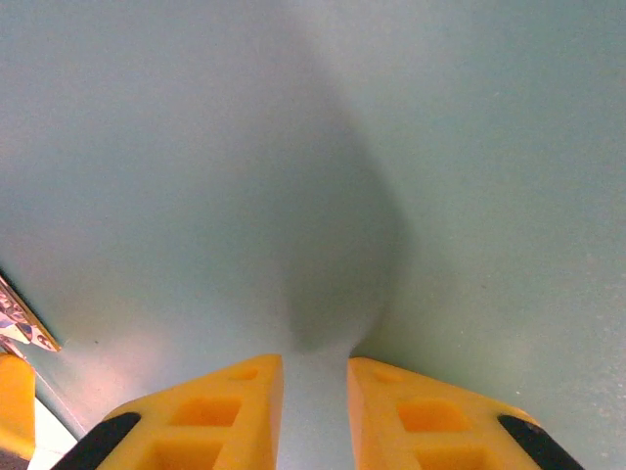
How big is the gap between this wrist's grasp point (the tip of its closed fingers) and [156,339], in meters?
0.06

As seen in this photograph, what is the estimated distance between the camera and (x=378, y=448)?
0.192 feet

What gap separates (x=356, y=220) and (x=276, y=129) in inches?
0.82

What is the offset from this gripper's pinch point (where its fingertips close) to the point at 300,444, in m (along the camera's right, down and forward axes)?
(-0.005, 0.033, 0.028)

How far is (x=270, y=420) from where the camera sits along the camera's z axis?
2.79 inches

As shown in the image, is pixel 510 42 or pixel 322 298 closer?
pixel 510 42

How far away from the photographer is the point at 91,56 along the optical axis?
7.3 cm

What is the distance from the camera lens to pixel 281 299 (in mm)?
88

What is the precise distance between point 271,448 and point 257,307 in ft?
0.10

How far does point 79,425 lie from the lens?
0.23 meters

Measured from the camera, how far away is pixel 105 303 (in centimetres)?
12.6

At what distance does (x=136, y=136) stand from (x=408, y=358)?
7.3 cm

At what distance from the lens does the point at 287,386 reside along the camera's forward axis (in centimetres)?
10.6

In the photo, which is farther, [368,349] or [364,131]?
[368,349]

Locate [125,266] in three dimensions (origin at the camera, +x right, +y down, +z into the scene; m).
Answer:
(-0.053, 0.009, 0.108)

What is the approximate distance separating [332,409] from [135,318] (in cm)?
6.8

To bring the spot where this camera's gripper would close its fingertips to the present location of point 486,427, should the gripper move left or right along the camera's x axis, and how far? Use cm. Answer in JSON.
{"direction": "right", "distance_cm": 2.6}

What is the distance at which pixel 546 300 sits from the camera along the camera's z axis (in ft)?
0.20

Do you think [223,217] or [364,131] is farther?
[223,217]

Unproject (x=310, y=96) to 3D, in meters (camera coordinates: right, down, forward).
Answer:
(0.000, -0.021, 0.059)

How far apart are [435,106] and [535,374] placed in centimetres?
5.2

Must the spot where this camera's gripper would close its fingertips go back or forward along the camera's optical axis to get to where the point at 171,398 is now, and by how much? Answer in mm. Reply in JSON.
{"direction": "back", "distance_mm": 26}

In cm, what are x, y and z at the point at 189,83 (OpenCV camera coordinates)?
(-2.1, -2.7, 6.7)

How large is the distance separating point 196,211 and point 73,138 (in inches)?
1.37

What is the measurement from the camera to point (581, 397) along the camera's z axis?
0.07 m
